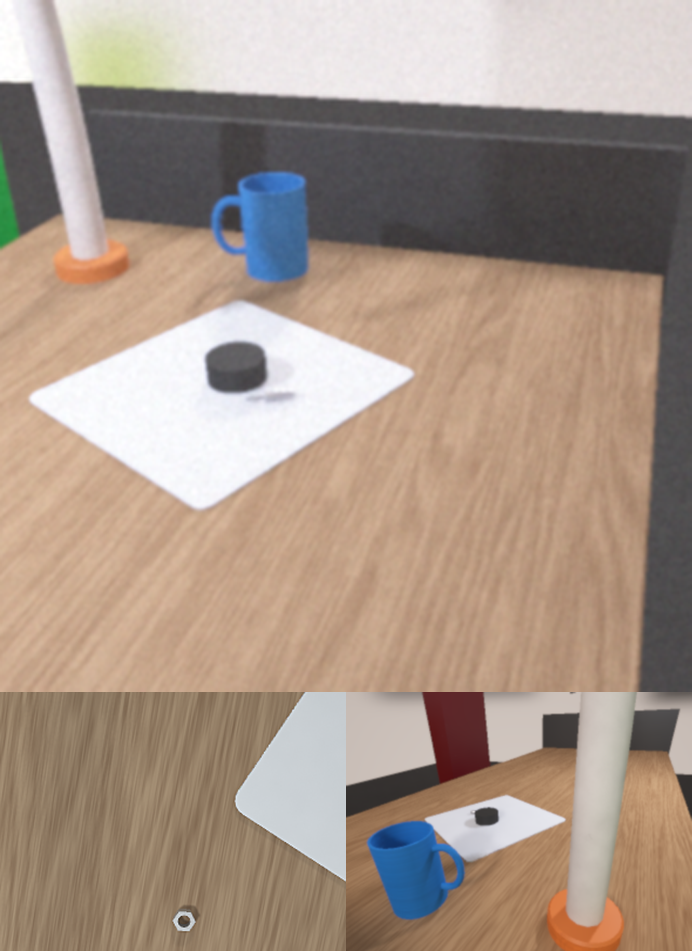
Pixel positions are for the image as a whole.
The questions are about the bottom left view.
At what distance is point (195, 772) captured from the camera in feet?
1.374

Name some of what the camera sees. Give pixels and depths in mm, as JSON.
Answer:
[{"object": "nut", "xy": [186, 925], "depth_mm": 430}]

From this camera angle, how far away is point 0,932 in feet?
1.424

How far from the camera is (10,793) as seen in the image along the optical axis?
1.375 feet

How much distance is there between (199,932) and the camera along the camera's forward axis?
17.17 inches
